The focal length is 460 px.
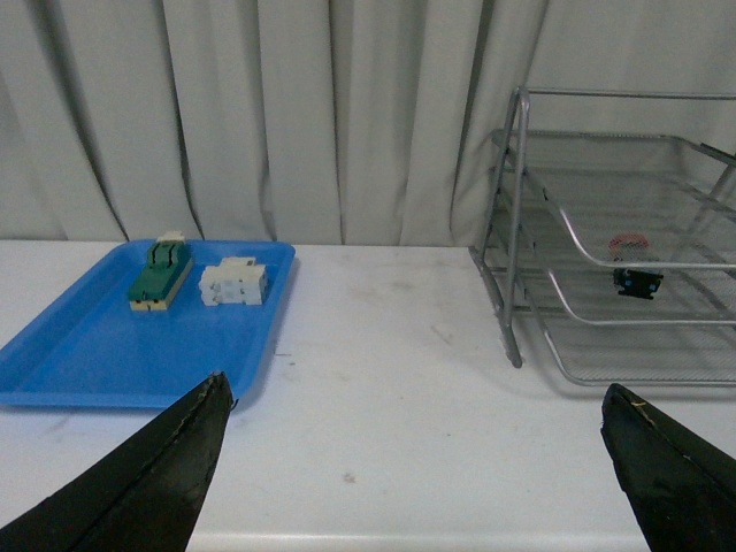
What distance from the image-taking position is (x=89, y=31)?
559mm

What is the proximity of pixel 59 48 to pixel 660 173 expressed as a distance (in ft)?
2.712

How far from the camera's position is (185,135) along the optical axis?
2.055 ft

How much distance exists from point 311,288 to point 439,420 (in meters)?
0.271

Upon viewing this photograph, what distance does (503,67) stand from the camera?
580mm

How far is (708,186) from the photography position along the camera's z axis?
0.595 metres

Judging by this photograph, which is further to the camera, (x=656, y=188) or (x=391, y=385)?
(x=656, y=188)

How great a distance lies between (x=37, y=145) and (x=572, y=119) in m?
0.732

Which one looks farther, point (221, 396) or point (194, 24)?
point (194, 24)

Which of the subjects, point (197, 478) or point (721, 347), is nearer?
point (197, 478)

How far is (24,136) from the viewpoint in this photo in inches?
24.82

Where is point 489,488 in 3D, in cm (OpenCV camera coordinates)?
(9.9, 16.7, 37.2)

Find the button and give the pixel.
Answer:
(629, 243)

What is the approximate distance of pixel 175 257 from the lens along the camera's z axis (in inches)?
24.15

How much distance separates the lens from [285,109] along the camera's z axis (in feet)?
1.987

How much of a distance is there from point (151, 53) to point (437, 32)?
0.359 meters

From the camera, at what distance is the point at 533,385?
474 mm

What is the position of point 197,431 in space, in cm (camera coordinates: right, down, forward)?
(-3.1, 2.7, 8.3)

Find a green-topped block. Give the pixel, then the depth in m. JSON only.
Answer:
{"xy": [159, 274], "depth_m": 0.591}
